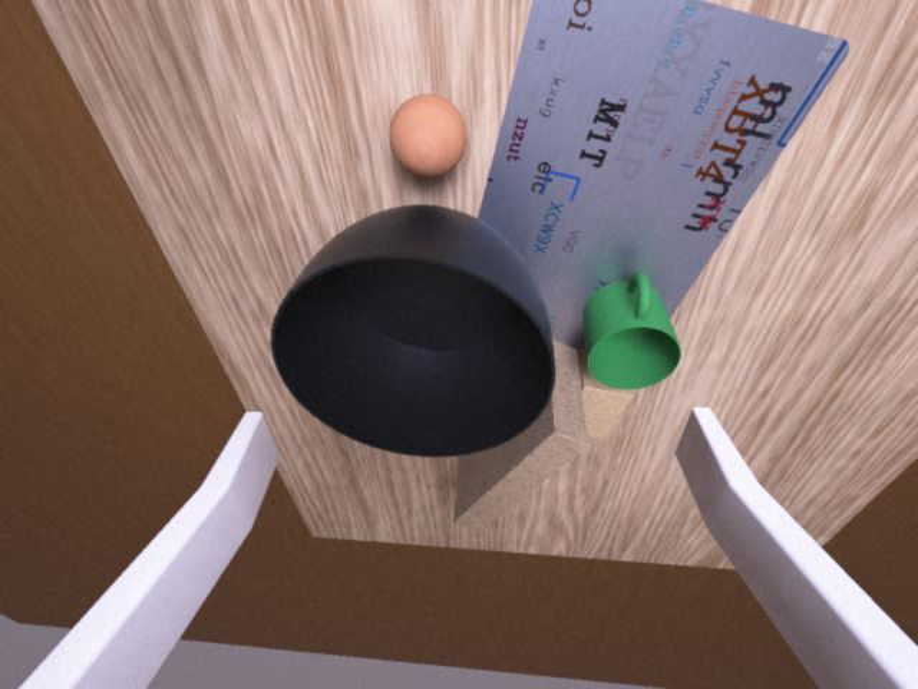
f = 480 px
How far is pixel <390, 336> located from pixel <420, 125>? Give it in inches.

9.8

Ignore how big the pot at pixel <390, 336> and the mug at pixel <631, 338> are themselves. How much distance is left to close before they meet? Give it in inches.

1.5

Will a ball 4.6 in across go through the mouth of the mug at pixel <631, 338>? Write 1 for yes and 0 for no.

0

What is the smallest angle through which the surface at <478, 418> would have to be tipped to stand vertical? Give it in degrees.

5

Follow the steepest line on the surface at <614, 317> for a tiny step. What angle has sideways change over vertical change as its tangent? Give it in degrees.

1

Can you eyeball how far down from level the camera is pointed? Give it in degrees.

47

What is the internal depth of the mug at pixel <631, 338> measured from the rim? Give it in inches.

2.6

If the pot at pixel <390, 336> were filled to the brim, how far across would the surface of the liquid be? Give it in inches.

8.7

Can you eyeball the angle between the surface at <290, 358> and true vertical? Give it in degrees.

2

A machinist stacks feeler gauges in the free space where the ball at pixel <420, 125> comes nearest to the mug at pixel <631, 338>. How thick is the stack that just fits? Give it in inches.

7.0

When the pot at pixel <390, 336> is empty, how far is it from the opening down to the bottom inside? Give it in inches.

4.7

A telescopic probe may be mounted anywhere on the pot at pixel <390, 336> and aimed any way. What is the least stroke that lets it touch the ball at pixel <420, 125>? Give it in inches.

0.9

